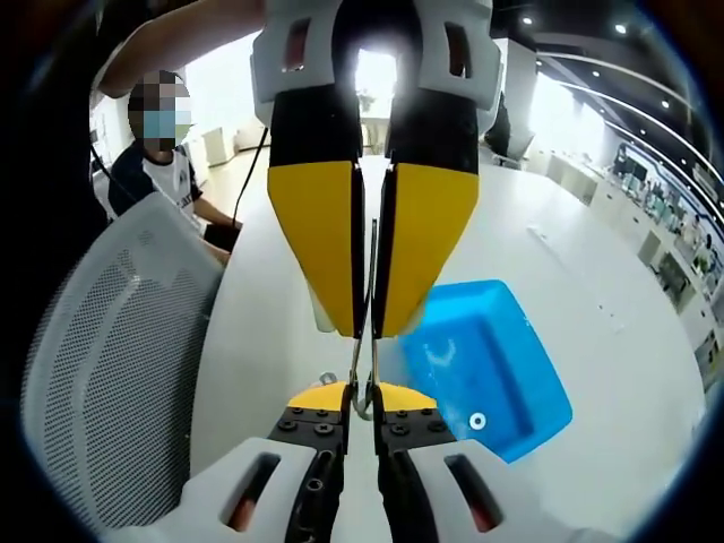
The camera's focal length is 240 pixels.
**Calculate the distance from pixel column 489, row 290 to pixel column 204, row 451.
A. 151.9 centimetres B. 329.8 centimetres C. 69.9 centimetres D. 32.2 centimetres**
D

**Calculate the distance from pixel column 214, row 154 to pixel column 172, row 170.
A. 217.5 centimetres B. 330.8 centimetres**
B

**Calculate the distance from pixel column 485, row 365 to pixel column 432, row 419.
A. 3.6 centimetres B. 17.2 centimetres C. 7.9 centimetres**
B

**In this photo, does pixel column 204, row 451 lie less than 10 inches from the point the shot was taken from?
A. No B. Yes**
B

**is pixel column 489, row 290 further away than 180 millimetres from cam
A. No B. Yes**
B

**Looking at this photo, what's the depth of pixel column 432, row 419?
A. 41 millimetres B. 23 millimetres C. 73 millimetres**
C

